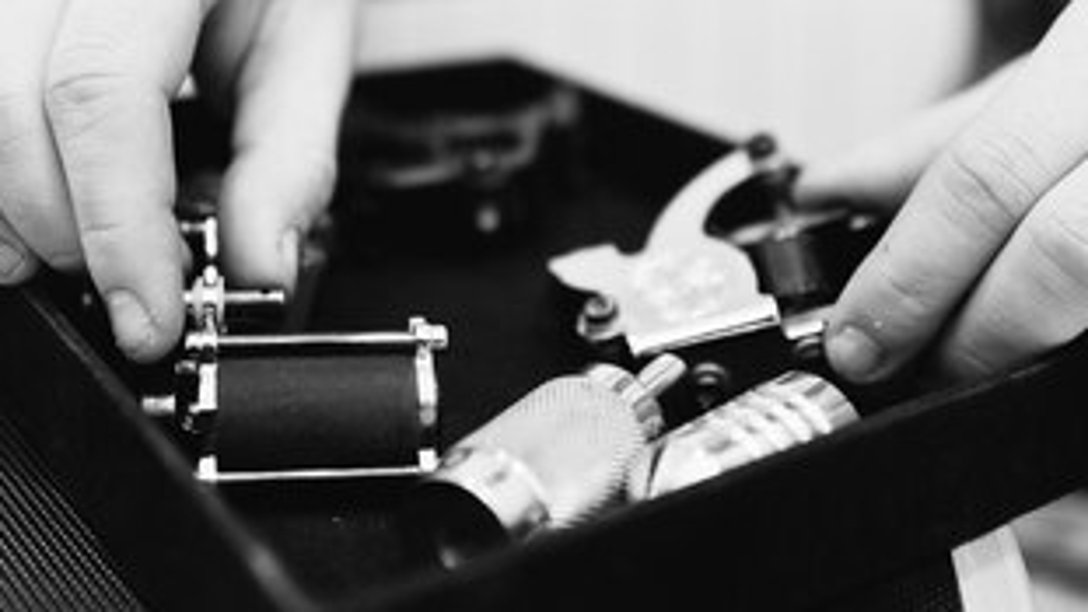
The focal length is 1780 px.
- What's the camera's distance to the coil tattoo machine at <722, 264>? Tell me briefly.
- Measured from the camera, the coil tattoo machine at <722, 264> is 16.8 inches away.
